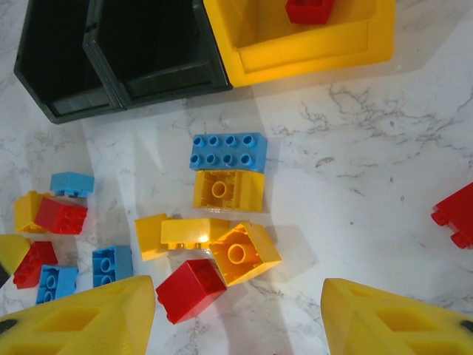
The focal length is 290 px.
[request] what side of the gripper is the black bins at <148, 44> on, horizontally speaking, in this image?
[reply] left
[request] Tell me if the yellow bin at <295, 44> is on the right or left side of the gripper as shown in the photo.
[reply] right
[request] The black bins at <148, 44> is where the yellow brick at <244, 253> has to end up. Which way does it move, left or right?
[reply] left
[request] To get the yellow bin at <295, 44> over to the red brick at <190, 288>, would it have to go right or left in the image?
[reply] left
